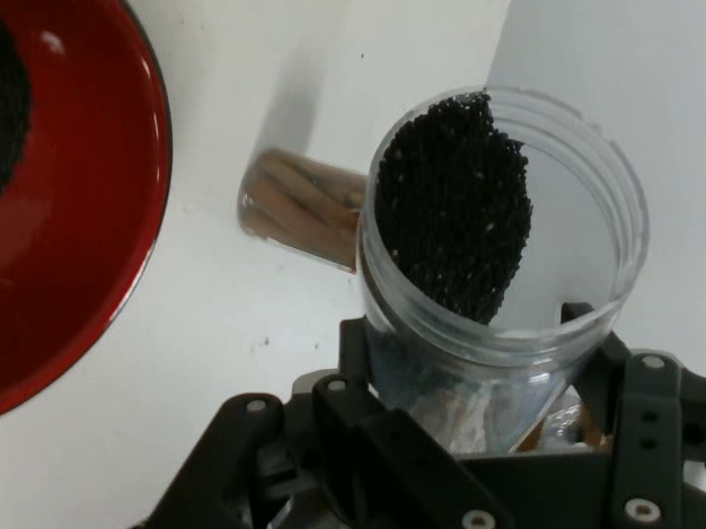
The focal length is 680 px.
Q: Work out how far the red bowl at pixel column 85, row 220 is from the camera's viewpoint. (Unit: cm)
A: ~27.2 centimetres
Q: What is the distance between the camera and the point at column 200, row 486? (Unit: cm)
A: ~11.1 centimetres
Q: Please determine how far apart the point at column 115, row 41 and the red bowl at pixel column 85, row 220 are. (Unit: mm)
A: ~73 millimetres
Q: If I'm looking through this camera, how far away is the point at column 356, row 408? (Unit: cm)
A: ~13.3 centimetres
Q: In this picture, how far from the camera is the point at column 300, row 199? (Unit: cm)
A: ~42.0 centimetres
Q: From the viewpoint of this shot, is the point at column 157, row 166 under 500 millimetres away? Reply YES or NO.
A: YES
